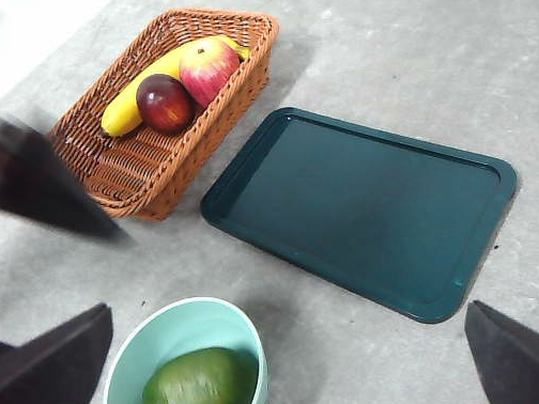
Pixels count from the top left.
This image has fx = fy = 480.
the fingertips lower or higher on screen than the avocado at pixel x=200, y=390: higher
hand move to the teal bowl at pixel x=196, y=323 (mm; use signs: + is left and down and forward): (75, 160, 223)
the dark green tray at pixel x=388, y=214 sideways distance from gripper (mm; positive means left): -88
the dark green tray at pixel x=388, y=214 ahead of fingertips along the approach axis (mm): 288
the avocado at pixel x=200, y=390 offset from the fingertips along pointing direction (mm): 167
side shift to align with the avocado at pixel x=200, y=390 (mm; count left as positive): 63
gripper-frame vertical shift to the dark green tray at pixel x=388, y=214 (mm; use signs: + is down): 92
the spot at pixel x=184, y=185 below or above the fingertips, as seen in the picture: above
